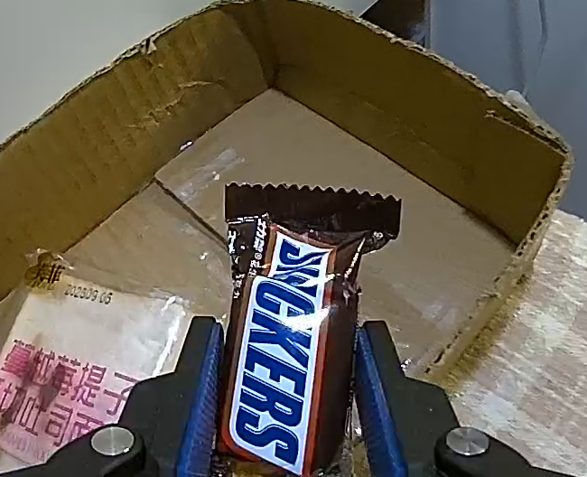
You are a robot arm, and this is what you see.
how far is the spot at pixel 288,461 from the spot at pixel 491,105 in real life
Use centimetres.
Around 13.5 centimetres, point to point.

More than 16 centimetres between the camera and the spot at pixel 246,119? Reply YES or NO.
YES

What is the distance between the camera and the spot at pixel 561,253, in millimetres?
I'd estimate 211 millimetres.

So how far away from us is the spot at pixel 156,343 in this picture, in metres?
It's 0.164 metres away.

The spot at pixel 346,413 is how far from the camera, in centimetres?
Looks like 10.9 centimetres.

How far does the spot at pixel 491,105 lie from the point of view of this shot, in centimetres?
That's 17.8 centimetres.

